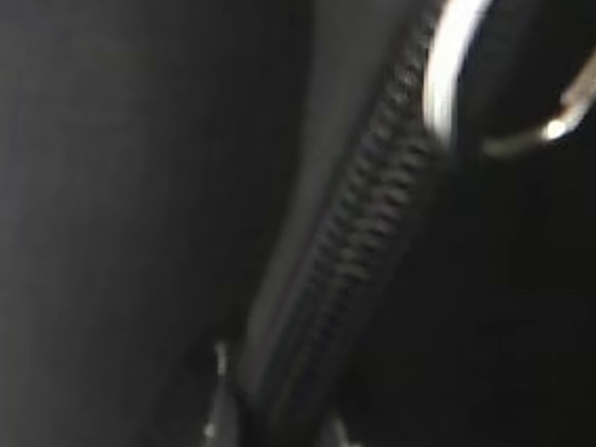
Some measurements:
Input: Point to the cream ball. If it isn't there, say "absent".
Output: absent
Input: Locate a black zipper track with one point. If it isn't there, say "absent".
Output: (364, 223)
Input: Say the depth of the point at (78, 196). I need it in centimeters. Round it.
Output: 15
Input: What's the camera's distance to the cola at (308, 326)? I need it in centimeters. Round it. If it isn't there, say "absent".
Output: absent
